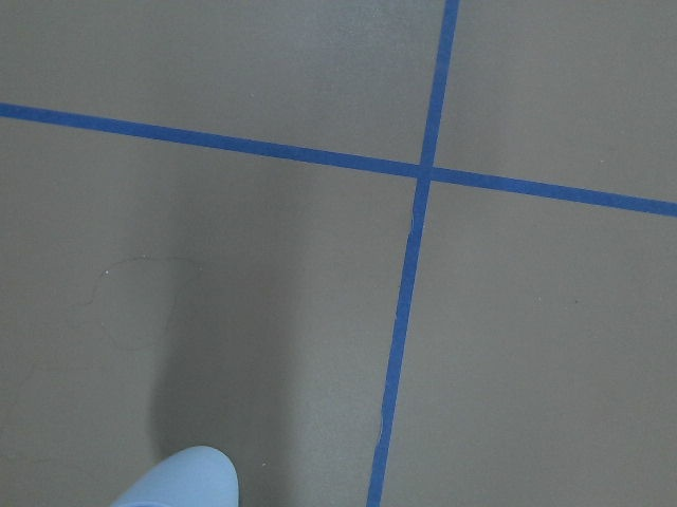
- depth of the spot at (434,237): 36 cm.
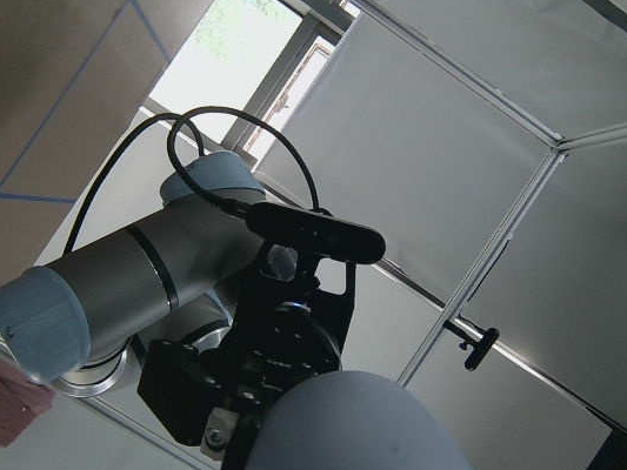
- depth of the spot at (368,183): 257 cm.
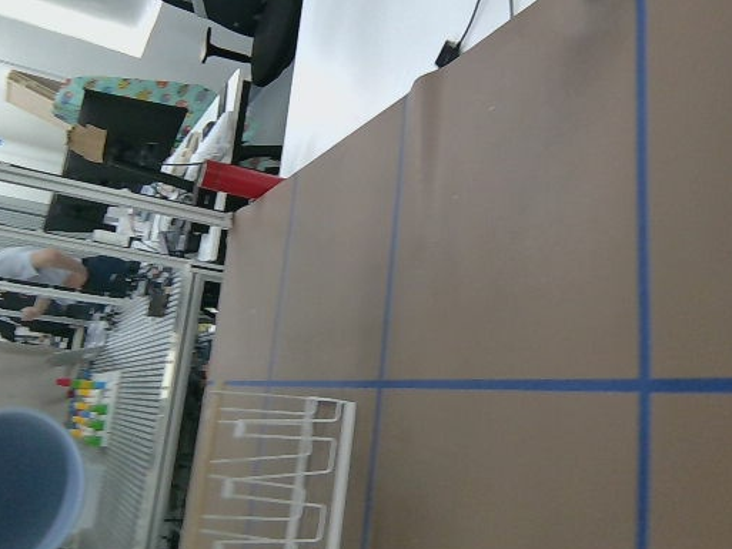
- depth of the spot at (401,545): 74 cm.
